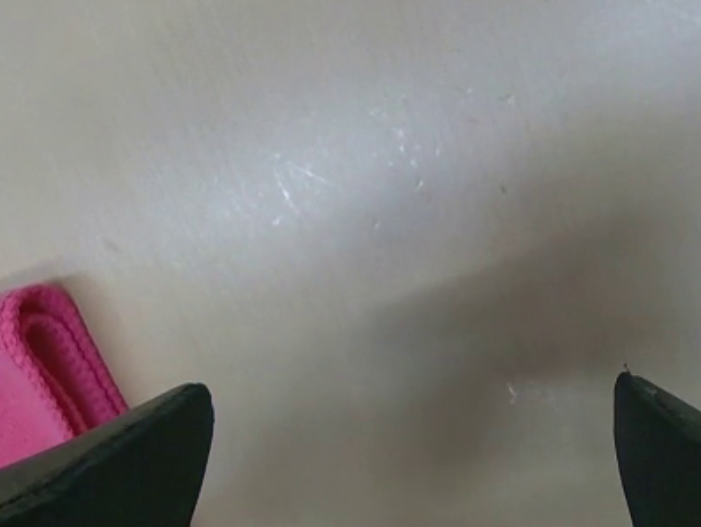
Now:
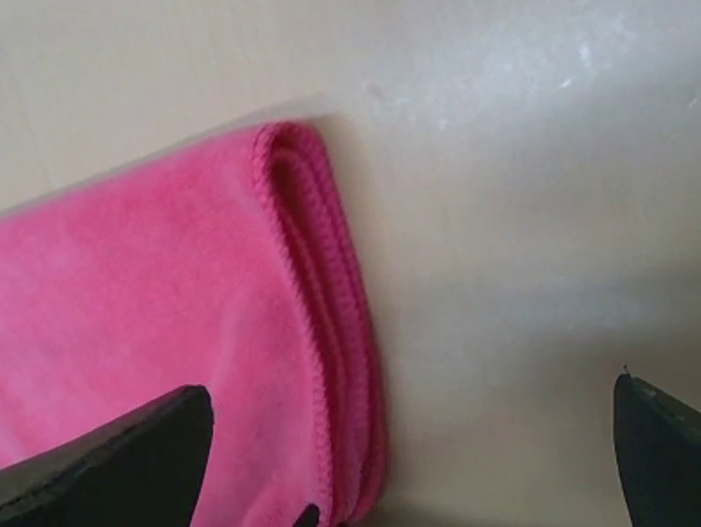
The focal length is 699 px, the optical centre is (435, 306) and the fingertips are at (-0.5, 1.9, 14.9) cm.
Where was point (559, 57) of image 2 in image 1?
[267, 201]
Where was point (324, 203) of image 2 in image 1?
[84, 358]
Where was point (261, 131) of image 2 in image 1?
[7, 297]
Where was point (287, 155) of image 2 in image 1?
[41, 320]
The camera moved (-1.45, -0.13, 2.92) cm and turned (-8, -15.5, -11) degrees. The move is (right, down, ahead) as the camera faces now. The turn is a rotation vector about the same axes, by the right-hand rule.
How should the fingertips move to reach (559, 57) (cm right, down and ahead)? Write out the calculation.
Same point in image 1: (267, 201)
Lens distortion: small
Corrected for the turn = (267, 201) rotated by (8, 15.5, 11) degrees = (489, 90)
Shift in x = 489 − 559 = -70 px
Pixels from centre = 489 − 435 = 54 px
Depth = (focal length × move right − pixels from centre × move ahead) ÷ shift = (699 × (-1.45) − 54 × 2.92) ÷ (-70) = (-1013.55 − 157.68) ÷ (-70) = -1171.23 ÷ (-70) = 16.7 cm
Right of the camera = (x − centre x) × depth ÷ focal length = (559 − 435) × 16.7 ÷ 699 = 3.0 cm
Down from the camera = (y − centre y) × depth ÷ focal length = (57 − 306) × 16.7 ÷ 699 = -5.9 cm
From the fingertips = (right, down, depth) − fingertips = (3.0, -5.9, 16.7) − (-0.5, 1.9, 14.9) = (3.5, -7.8, 1.8) cm
Would closing now pinch that exact spot? no
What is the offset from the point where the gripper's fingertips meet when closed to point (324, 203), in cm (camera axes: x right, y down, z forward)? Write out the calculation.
Same point in image 1: (84, 358)
Lens distortion: small, but the shift is too small to rely on once the turn is undone
Depth by eye ≈ 21.0 cm
Right of the camera = (x − centre x) × depth ÷ focal length = (324 − 435) × 21.0 ÷ 699 = -3.3 cm
Down from the camera = (y − centre y) × depth ÷ focal length = (203 − 306) × 21.0 ÷ 699 = -3.1 cm
From the fingertips = (right, down, depth) − fingertips = (-3.3, -3.1, 21.0) − (-0.5, 1.9, 14.9) = (-2.8, -5.0, 6.1) cm
Would closing now pinch that exact spot? no
